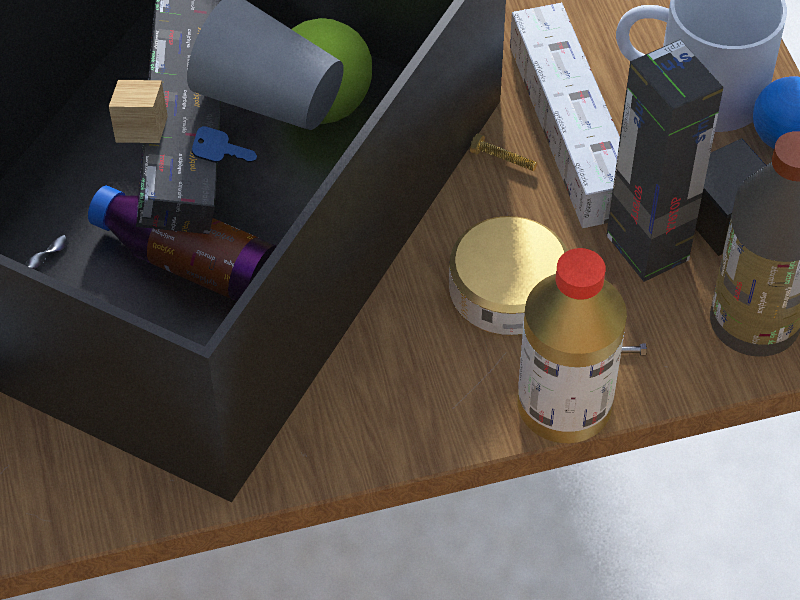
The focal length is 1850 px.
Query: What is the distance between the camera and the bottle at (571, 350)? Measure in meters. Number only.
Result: 1.16
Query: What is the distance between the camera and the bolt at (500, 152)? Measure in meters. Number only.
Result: 1.38
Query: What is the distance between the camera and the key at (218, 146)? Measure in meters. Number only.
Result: 1.28
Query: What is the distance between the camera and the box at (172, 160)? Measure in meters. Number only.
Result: 1.27
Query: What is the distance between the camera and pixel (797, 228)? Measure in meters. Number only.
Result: 1.18
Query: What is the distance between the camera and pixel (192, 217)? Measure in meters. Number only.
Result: 1.27
